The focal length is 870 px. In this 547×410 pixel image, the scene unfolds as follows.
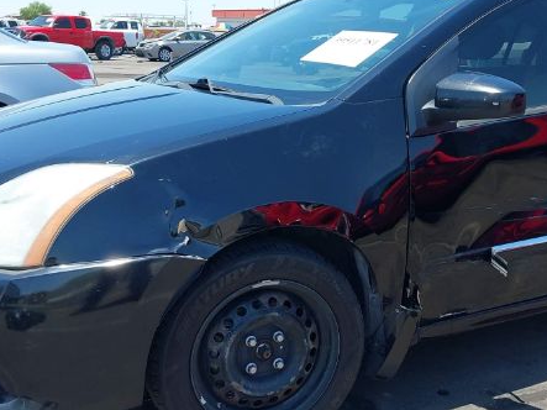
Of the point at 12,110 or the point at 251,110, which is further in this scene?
the point at 12,110

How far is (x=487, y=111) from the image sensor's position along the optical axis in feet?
9.77

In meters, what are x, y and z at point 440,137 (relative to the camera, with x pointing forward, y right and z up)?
(3.07, 0.59, 0.24)

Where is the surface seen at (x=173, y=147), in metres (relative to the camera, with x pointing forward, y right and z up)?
(2.76, -0.31, 0.18)

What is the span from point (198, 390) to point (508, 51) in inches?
70.0

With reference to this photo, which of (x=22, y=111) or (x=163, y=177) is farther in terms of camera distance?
(x=22, y=111)

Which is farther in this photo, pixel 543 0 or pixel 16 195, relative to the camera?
pixel 543 0

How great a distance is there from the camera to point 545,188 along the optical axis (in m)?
3.29

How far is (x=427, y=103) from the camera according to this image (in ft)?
10.0

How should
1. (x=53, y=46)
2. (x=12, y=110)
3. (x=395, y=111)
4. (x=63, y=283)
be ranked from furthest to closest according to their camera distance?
1. (x=53, y=46)
2. (x=12, y=110)
3. (x=395, y=111)
4. (x=63, y=283)

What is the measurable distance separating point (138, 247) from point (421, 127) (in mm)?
1088

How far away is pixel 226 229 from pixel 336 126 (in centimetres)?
54

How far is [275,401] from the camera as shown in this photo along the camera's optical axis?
2.97 meters

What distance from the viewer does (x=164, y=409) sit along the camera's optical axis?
278 cm

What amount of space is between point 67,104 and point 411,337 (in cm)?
160

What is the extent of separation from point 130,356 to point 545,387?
70.0 inches

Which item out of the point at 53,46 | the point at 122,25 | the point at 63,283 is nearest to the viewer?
the point at 63,283

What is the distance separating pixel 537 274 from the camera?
3343mm

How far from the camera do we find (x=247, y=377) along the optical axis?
9.51ft

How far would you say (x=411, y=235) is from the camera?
303cm

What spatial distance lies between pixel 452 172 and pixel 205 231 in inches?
37.9

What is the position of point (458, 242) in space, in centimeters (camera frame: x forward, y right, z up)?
(314, 68, -14)

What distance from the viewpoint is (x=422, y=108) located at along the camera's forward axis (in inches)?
120
